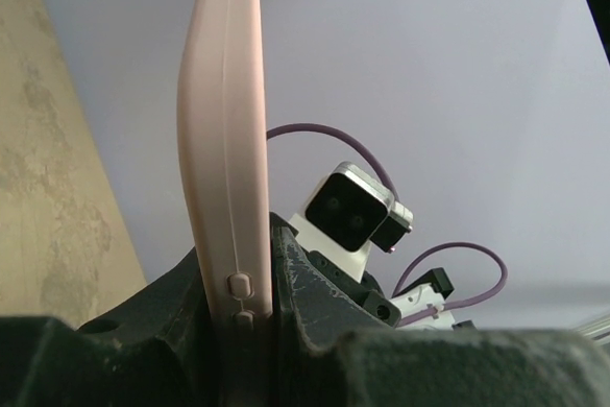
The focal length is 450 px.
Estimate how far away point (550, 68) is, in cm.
80.5
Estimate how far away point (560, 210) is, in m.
0.811
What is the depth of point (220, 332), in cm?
8.7
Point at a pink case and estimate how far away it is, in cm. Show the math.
Pixel: (223, 151)
Opposite edges: (182, 178), (266, 175)
Apparent span = √((266 − 182)² + (178 − 175)²) = 84 px
Real span ≈ 1.3 cm
Depth = focal length × real span ÷ apparent span = 450 × 1.3 ÷ 84 = 7.0 cm
